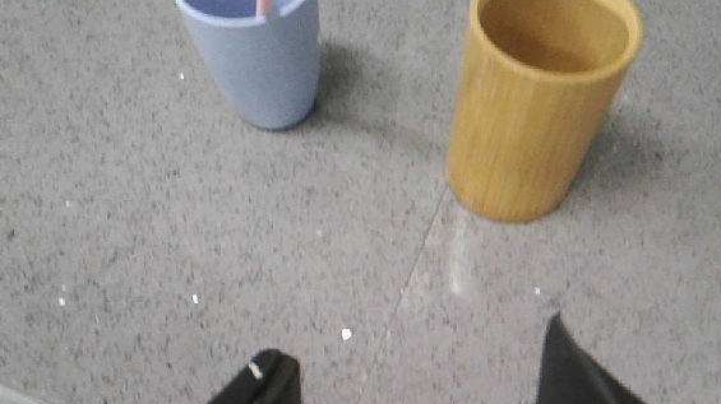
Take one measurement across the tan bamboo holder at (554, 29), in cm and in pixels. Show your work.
True size ~ 7.6 cm
Edge pixels: (464, 56), (600, 124)
Size in pixels = sqrt((600 - 464)**2 + (124 - 56)**2) = 152 px
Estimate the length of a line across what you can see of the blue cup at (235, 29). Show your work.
True size ~ 6.9 cm
Edge pixels: (190, 32), (318, 25)
Size in pixels = sqrt((318 - 190)**2 + (32 - 25)**2) = 128 px
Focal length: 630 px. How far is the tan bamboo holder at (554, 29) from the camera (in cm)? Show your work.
Depth = focal length * true size / size in pixels = 630 * 7.6 / 152 = 31.5 cm
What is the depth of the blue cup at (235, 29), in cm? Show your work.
Depth = focal length * true size / size in pixels = 630 * 6.9 / 128 = 34.0 cm
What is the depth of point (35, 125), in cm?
42.1
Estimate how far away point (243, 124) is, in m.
0.43
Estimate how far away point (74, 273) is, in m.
0.37
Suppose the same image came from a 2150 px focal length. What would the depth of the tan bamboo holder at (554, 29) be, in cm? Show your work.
Depth = focal length * true size / size in pixels = 2150 * 7.6 / 152 = 107.5 cm
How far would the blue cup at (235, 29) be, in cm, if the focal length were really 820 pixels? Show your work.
Depth = focal length * true size / size in pixels = 820 * 6.9 / 128 = 44.2 cm
